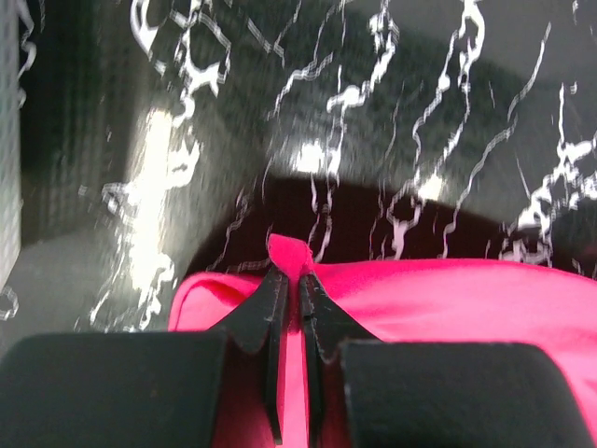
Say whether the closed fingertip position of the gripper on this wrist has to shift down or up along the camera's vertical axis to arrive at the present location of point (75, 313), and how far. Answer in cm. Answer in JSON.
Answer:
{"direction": "down", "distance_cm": 4.0}

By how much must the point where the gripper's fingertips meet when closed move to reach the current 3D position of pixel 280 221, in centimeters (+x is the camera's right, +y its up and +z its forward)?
(-1.1, 2.3, 8.9)

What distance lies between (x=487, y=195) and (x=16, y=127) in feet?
0.937

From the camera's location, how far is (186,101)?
0.201 meters

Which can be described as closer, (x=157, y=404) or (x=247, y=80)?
(x=157, y=404)

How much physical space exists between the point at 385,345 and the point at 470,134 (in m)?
0.226

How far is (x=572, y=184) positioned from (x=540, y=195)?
2.4 cm

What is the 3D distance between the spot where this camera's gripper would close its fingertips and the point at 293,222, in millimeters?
93

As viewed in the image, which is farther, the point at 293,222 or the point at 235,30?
the point at 293,222

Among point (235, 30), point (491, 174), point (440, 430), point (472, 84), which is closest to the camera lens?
point (440, 430)

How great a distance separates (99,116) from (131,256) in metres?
0.088

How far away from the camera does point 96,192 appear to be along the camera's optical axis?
0.706 ft

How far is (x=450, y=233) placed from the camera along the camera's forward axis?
10.19 inches

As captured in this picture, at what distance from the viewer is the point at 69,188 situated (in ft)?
0.695

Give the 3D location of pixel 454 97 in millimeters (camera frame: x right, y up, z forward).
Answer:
(94, 79, 219)

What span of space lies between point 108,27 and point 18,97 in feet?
0.197

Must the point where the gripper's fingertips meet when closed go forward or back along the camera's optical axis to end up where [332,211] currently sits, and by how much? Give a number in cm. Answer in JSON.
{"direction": "forward", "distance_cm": 9.1}

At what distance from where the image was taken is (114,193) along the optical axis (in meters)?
0.217

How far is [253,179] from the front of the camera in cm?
22.5

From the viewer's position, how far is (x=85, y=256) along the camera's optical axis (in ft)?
0.757

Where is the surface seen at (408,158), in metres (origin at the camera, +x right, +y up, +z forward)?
(0.069, 0.044, 0.231)

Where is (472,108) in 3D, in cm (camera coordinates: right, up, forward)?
(10.7, 7.3, 22.4)

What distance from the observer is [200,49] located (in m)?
0.192

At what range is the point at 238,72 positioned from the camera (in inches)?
7.82

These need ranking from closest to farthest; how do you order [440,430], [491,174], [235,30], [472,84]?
1. [440,430]
2. [235,30]
3. [472,84]
4. [491,174]

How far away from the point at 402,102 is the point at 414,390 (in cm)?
20.9
